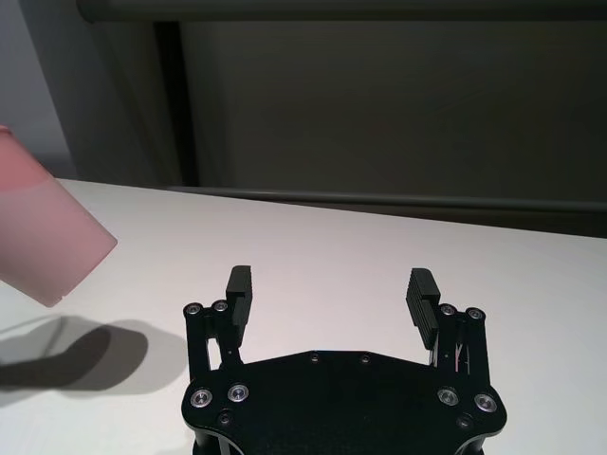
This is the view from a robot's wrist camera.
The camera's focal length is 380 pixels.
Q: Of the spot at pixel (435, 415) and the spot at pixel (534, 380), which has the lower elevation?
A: the spot at pixel (534, 380)
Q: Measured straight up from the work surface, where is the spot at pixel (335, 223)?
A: 0.0 cm
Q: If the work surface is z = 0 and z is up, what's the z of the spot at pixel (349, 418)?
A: 12.8 cm
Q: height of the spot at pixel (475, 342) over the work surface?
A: 11.7 cm
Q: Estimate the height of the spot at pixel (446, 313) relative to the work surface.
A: 12.0 cm
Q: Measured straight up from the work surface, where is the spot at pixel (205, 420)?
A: 12.7 cm
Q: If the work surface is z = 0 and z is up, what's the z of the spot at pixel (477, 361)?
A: 11.6 cm
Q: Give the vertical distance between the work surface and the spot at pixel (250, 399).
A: 12.7 cm
